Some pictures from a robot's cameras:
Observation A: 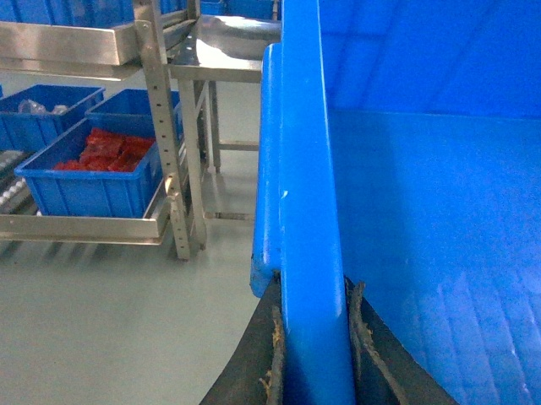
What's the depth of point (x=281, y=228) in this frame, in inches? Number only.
3.5

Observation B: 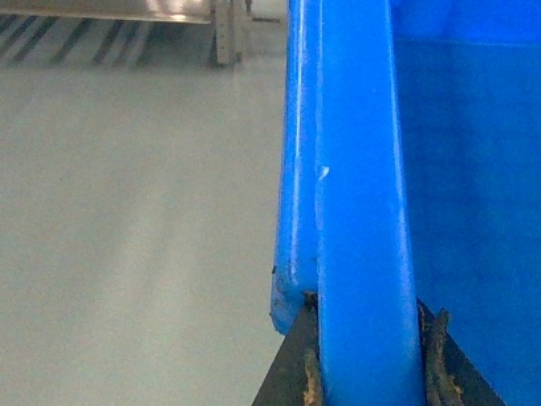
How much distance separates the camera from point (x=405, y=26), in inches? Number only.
11.8

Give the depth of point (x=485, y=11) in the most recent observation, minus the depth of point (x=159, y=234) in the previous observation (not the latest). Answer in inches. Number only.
-31.3

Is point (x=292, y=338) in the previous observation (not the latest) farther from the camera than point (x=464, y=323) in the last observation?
No.

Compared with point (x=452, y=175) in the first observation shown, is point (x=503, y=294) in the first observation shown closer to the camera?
Yes.

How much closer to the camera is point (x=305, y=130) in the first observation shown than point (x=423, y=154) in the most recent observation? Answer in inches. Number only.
7.1

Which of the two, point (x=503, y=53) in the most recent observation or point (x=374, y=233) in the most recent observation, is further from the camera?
point (x=503, y=53) in the most recent observation

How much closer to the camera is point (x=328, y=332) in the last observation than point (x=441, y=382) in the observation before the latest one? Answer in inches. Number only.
4.6

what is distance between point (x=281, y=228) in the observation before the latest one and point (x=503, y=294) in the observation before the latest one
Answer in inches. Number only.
9.2

